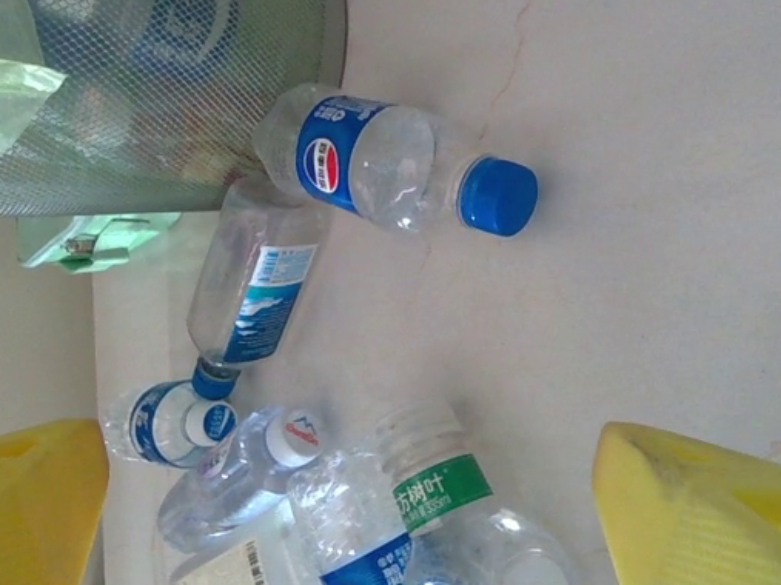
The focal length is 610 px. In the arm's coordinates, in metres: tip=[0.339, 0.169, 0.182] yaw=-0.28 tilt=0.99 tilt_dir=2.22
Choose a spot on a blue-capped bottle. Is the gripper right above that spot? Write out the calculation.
Blue-capped bottle: pixel (390, 167)
Going straight down, the gripper lands at: (739, 354)
Offset right in the picture ≈ -0.113 m
Offset up in the picture ≈ 0.072 m
Picture right, in the arm's axes = (cos(yaw), sin(yaw)) = (cos(-0.28), sin(-0.28)) = (0.961, -0.276)
Picture up, in the arm's axes = (-sin(yaw), cos(yaw)) = (0.276, 0.961)
Move = offset right × picture right + offset up × picture up = -0.113 × (0.961, -0.276) + 0.072 × (0.276, 0.961) = (-0.089, 0.100) m
New position = tip + move = (0.339, 0.169) + (-0.089, 0.100) = (0.250, 0.269) m
Distance to move = √((-0.089)² + 0.100²) = 0.134 m
Lined up (within 0.02 m)? 0.134 ≥ 0.02, so no
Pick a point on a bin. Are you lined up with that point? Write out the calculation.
Bin: pixel (160, 34)
Going straight down, the gripper lands at: (739, 354)
Offset right in the picture ≈ -0.203 m
Offset up in the picture ≈ 0.141 m
Picture right, in the arm's axes = (cos(yaw), sin(yaw)) = (cos(-0.28), sin(-0.28)) = (0.961, -0.276)
Picture up, in the arm's axes = (-sin(yaw), cos(yaw)) = (0.276, 0.961)
Move = offset right × picture right + offset up × picture up = -0.203 × (0.961, -0.276) + 0.141 × (0.276, 0.961) = (-0.156, 0.192) m
New position = tip + move = (0.339, 0.169) + (-0.156, 0.192) = (0.183, 0.361) m
Distance to move = √((-0.156)² + 0.192²) = 0.247 m
Lined up (within 0.02 m)? 0.247 ≥ 0.02, so no
